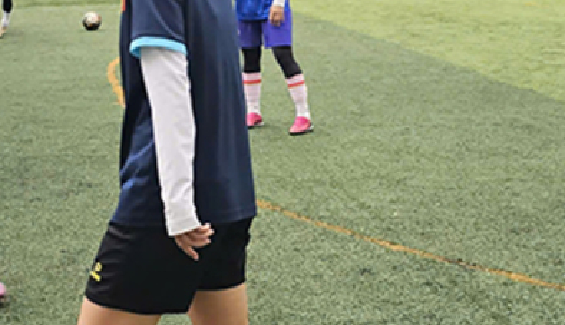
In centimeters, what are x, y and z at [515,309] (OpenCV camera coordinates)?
(95, 61, 474)

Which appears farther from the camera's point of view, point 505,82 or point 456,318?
point 505,82

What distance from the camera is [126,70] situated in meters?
2.59

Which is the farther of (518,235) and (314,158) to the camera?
(314,158)

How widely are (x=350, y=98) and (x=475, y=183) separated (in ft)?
11.0

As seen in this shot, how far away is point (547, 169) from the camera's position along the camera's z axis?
7251 mm

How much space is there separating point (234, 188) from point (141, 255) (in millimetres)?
280

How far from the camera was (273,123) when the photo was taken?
8.99 meters

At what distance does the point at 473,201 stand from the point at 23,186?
2.72 meters

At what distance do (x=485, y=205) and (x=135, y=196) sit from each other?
4077 millimetres

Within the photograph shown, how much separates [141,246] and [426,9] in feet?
51.8

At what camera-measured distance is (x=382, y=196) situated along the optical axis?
6.59m

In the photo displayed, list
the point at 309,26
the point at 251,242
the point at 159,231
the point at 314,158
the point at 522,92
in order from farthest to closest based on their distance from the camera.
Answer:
1. the point at 309,26
2. the point at 522,92
3. the point at 314,158
4. the point at 251,242
5. the point at 159,231

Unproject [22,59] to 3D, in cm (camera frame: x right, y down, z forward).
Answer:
(-311, -124, 1281)

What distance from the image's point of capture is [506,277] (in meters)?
5.16

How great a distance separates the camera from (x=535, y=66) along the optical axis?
11.8m

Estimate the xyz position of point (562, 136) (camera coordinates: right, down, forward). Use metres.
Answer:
(2.02, -0.19, 8.30)

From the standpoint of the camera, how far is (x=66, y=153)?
772cm

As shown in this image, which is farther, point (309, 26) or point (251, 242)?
point (309, 26)

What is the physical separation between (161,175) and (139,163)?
12 centimetres

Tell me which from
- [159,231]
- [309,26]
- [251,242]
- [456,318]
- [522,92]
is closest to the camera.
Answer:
[159,231]

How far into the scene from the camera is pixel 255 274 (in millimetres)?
5106

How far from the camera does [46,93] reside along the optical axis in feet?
34.1
